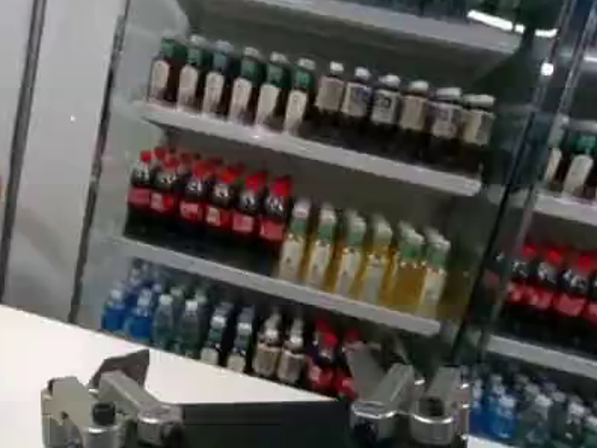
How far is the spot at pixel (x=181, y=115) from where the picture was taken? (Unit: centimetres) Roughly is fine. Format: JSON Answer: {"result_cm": 124}
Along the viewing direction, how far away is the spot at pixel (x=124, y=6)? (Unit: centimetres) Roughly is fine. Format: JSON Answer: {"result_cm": 112}
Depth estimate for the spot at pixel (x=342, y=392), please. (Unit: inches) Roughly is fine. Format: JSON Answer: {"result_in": 51}
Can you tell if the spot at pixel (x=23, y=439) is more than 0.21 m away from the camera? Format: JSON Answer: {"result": true}
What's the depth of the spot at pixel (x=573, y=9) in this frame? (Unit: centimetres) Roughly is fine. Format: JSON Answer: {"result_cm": 110}
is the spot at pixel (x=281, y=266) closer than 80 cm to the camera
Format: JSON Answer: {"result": false}
